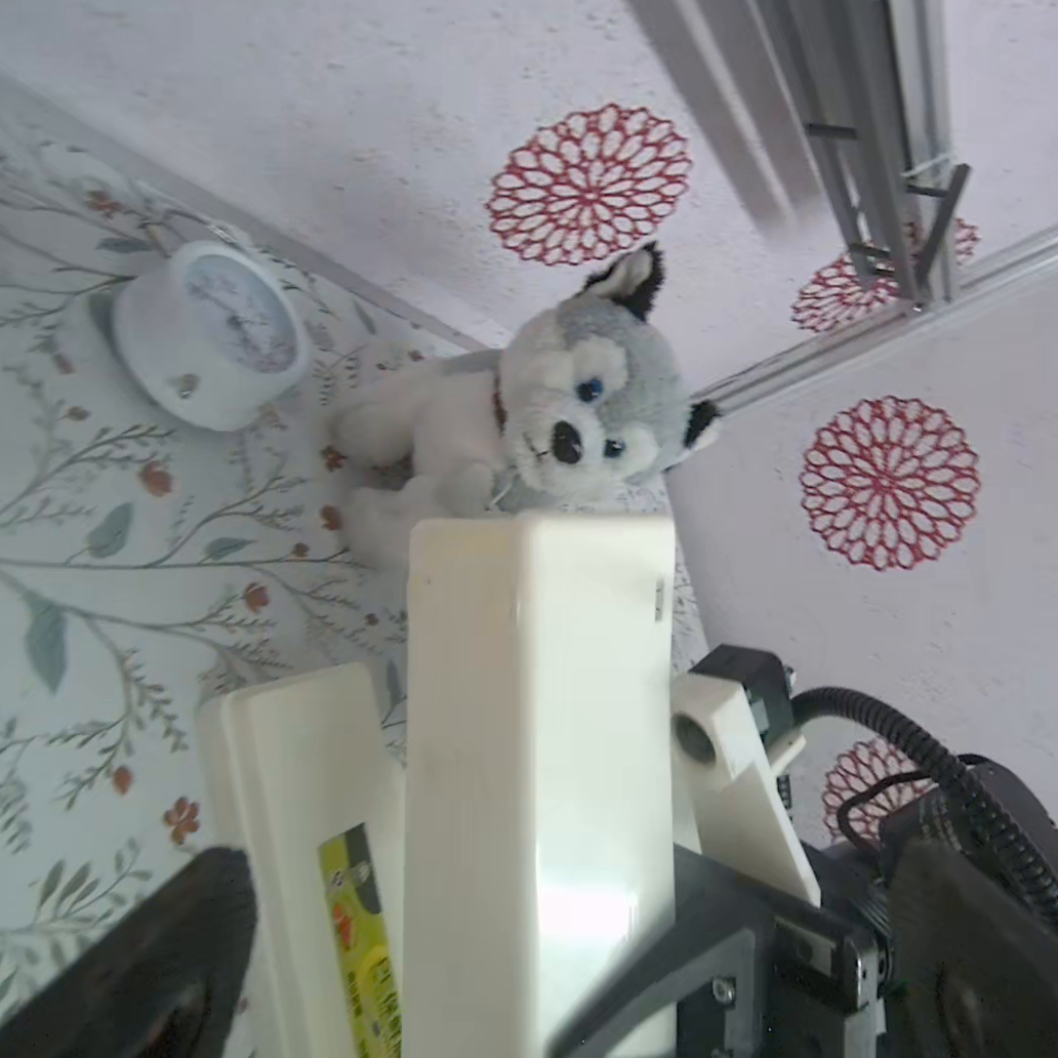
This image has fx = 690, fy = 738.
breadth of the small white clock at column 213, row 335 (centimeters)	9.5
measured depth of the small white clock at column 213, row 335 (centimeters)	34.9
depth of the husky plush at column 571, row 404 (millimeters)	382
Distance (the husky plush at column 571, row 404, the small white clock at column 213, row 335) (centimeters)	18.5
